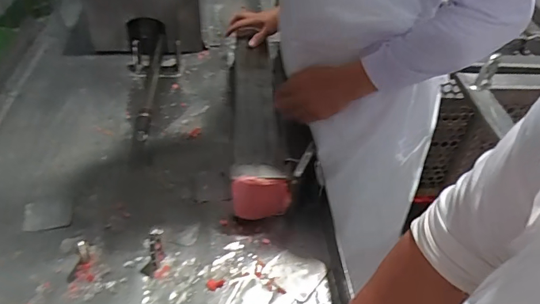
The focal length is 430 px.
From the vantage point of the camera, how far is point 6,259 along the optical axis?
699mm

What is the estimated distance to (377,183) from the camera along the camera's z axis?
0.90m

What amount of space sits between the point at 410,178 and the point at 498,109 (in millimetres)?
379

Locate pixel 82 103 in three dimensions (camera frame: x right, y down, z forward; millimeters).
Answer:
(-419, -107, 970)

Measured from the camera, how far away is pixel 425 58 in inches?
26.06

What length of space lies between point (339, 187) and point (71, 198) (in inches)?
20.55

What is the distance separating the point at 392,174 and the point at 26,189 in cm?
70.4

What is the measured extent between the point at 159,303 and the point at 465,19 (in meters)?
0.62

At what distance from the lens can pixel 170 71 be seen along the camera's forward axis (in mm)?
1117

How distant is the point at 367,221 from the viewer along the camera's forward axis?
937 mm

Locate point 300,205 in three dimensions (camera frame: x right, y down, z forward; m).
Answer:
(0.054, 0.095, 0.772)

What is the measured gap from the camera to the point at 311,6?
754mm

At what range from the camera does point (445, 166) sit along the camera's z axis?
1537mm

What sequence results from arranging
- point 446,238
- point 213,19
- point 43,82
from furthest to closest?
point 213,19 > point 43,82 > point 446,238

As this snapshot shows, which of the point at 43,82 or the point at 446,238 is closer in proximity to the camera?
the point at 446,238

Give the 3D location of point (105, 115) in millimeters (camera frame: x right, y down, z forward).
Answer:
(-366, -81, 964)

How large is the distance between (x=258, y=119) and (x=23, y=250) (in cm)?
49.0

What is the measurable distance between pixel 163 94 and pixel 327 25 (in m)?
0.49

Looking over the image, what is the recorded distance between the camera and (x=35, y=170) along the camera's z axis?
0.83m

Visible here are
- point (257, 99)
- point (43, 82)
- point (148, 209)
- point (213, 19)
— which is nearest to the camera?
point (148, 209)

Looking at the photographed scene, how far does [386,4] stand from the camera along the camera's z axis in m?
0.71

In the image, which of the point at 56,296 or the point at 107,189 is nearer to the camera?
the point at 56,296

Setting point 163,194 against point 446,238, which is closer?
point 446,238
